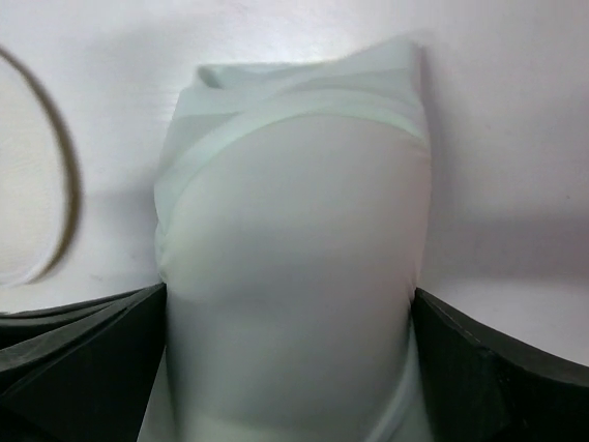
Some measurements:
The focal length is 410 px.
[request] How far left or right should I steer the arm to line up with the bra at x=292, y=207 (cm)?
[reply] 0.3 centimeters to the right.
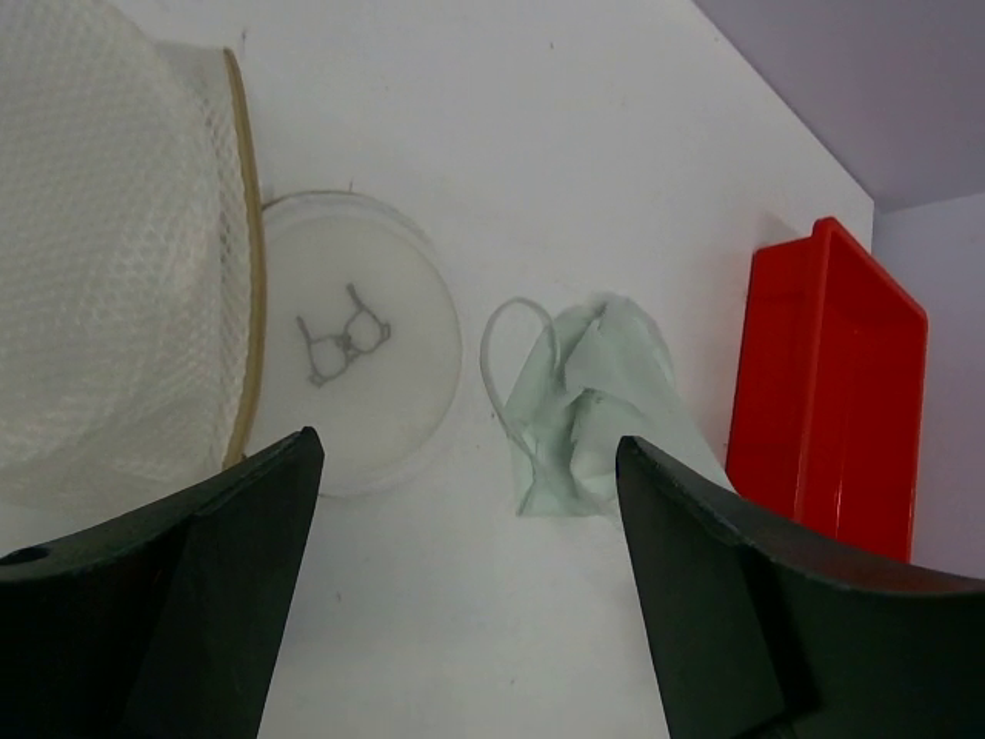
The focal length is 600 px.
[request] How far left or right should I steer the arm to line up with the bra (cm)?
[reply] 8.1 centimeters to the right.
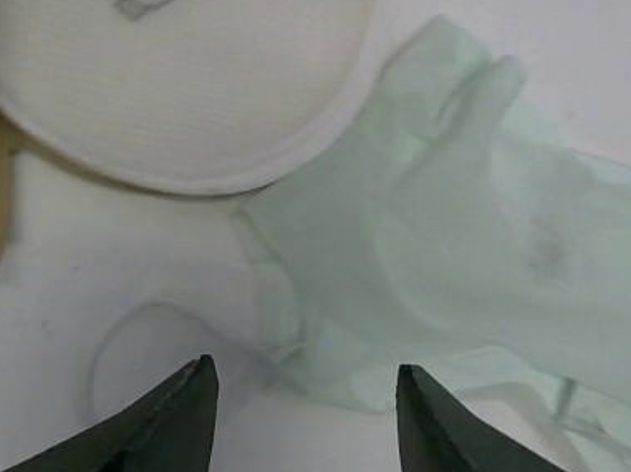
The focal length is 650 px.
[request] How far left or right should I steer the arm to line up with the bra at x=499, y=260 (cm)?
[reply] 8.4 centimeters to the right.
